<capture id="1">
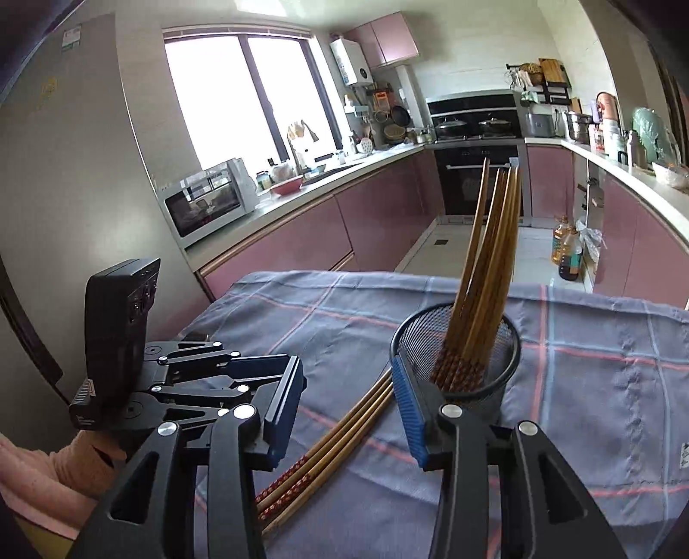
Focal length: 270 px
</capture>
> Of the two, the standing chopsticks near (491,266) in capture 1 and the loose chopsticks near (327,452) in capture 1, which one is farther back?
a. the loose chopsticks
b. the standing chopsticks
a. the loose chopsticks
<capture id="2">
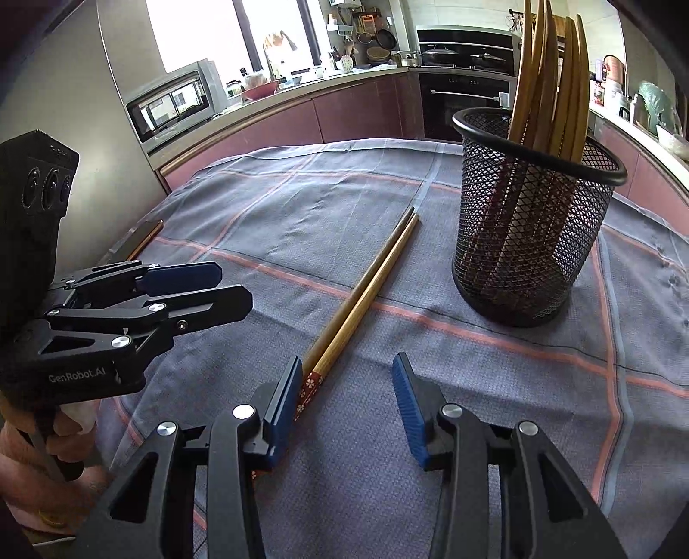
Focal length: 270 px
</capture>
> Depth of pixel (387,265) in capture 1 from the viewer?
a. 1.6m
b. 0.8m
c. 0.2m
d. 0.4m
a. 1.6m
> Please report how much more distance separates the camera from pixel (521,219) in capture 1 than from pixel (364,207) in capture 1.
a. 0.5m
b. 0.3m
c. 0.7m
a. 0.5m
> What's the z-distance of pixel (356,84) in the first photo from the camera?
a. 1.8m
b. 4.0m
a. 1.8m
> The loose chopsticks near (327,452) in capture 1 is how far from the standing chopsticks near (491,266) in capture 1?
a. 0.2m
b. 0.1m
a. 0.2m
